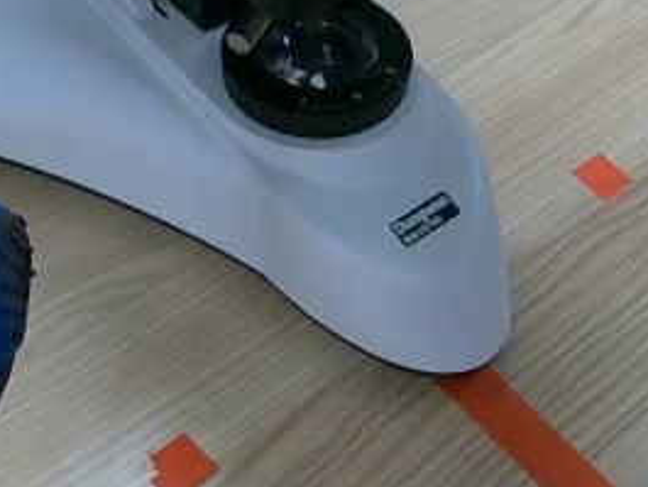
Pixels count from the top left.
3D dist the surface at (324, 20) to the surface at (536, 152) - 13.9 cm.
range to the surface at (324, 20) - 31.4 cm.
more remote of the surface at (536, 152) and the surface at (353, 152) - The surface at (536, 152).
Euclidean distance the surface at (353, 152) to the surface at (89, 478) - 13.7 cm.
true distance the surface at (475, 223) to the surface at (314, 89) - 7.0 cm.
